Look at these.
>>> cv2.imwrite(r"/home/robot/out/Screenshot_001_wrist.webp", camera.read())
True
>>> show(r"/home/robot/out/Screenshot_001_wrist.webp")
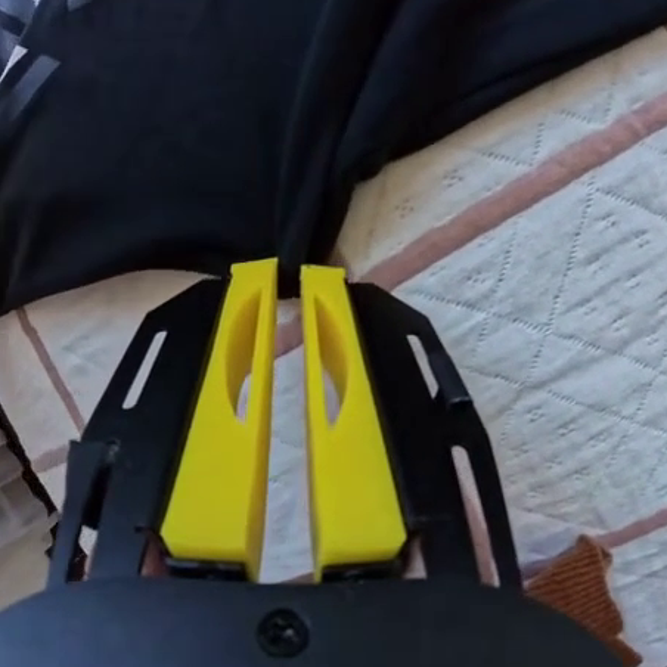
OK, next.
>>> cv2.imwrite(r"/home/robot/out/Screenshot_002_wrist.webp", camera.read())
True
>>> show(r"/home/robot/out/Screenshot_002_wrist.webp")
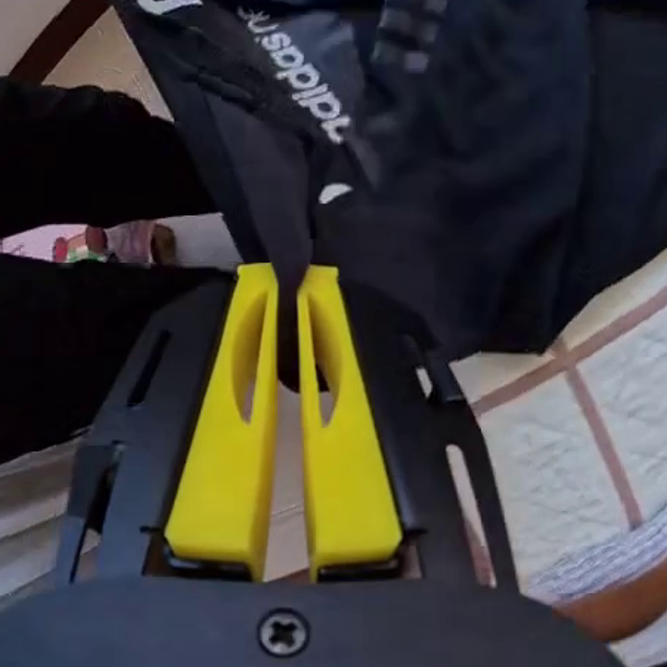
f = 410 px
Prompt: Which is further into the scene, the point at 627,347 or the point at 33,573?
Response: the point at 33,573

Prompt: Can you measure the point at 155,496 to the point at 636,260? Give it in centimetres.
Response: 32.6cm

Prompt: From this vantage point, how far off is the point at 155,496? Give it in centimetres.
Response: 6.4cm

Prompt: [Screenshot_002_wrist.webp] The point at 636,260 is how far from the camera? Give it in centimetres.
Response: 25.4cm

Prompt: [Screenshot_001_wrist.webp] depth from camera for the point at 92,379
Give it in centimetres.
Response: 21.6cm

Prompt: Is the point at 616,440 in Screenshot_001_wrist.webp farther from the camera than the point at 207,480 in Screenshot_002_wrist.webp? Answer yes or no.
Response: yes

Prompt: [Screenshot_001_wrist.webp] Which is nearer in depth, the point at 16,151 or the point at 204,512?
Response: the point at 204,512

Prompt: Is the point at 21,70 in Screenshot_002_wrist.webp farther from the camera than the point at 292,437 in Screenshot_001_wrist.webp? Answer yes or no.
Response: yes

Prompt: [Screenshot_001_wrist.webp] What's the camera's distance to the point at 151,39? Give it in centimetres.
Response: 14.9cm

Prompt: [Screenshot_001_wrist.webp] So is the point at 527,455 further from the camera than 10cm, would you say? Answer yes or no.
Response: yes

